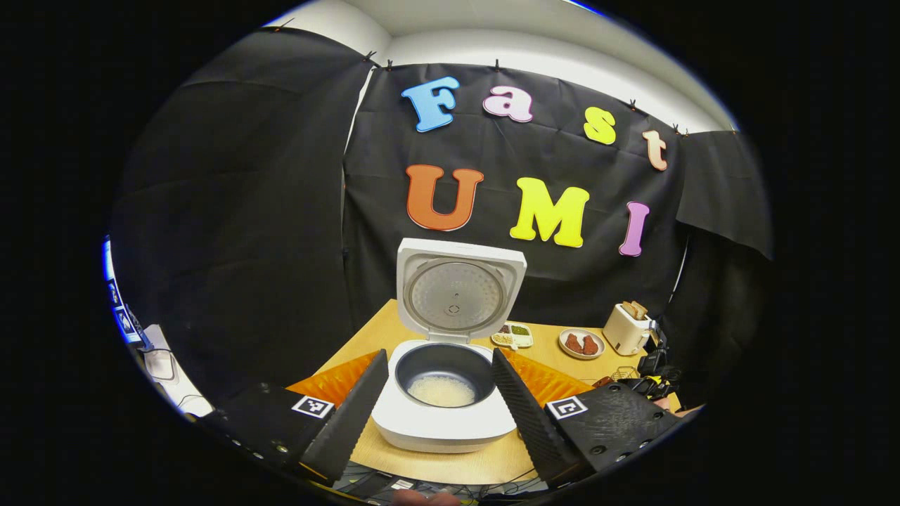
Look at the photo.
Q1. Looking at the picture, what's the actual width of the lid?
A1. 8.8in

